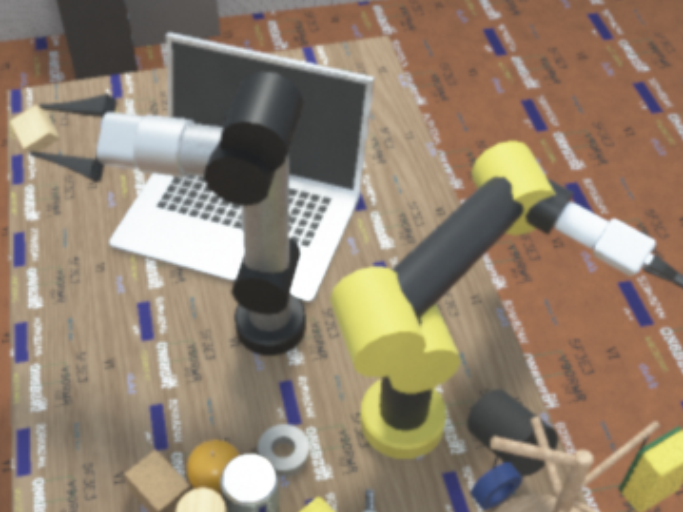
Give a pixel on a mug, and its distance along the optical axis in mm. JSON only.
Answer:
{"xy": [508, 425], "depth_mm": 1153}

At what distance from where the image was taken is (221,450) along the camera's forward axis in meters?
1.201

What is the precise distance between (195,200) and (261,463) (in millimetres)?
553

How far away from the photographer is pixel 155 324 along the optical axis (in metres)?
1.402

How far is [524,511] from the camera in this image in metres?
1.212

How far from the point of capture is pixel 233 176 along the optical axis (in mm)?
1085

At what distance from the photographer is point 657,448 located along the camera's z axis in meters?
1.109

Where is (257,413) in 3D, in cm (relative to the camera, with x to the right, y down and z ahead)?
(-11.4, 21.5, 130.9)

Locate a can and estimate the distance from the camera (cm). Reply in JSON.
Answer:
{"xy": [252, 499], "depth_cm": 109.7}

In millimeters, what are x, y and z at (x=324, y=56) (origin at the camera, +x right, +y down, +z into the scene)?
(-32, -374, 1804)

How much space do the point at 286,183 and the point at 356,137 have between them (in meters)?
0.369

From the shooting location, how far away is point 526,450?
39.07 inches

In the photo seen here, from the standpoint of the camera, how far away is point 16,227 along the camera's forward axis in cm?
151.9

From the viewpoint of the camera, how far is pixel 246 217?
1.187 m

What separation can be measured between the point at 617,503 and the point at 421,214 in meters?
1.072
